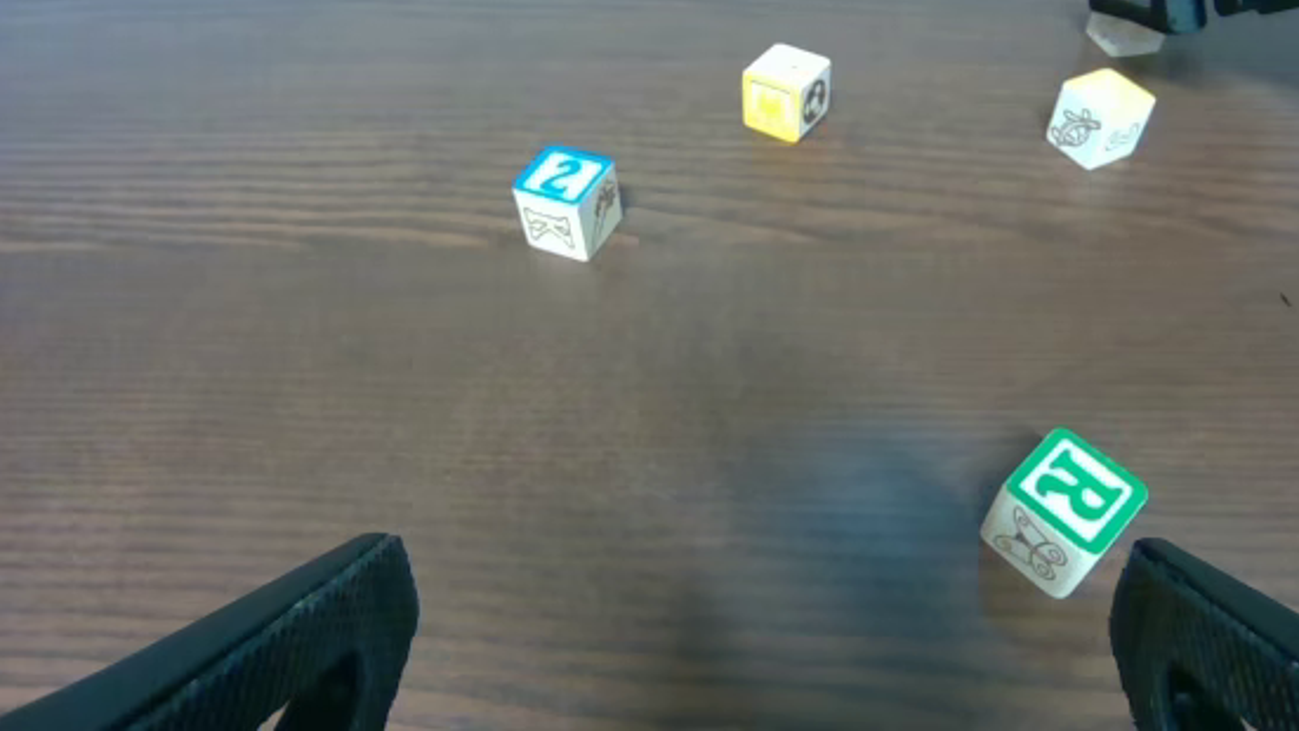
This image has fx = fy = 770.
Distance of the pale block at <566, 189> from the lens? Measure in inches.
I'd say 11.3 inches.

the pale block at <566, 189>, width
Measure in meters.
Just about 0.043 meters.

